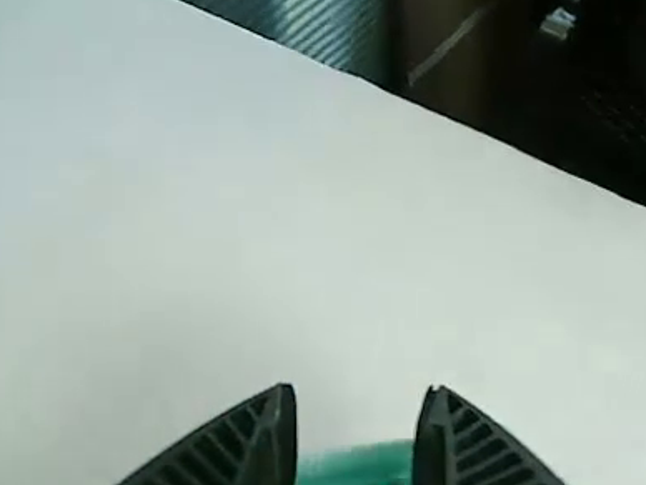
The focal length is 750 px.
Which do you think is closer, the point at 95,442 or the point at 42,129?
the point at 95,442

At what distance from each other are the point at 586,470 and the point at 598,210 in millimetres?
164

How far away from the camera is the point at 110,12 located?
0.561 metres

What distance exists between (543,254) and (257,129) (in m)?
0.195

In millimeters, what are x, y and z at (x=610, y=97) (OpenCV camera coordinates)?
(277, -139, 730)

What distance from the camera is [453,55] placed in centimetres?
130.9

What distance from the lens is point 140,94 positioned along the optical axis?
0.506m

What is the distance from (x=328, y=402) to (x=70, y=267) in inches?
6.44

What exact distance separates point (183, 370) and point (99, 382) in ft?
0.136

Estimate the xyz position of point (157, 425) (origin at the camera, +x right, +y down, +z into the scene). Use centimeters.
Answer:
(-7.9, 8.8, 35.7)

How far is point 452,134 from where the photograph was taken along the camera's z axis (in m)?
0.481

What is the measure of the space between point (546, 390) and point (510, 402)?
20 millimetres

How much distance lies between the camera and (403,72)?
1.294m

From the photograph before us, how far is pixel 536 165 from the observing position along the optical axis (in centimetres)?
46.2

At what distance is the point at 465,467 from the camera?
109 mm

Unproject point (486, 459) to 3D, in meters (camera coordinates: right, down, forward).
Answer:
(0.025, 0.033, 0.112)

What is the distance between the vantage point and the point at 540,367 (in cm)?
37.3

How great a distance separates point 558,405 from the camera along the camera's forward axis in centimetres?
36.0

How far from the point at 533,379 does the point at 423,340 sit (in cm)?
5.8
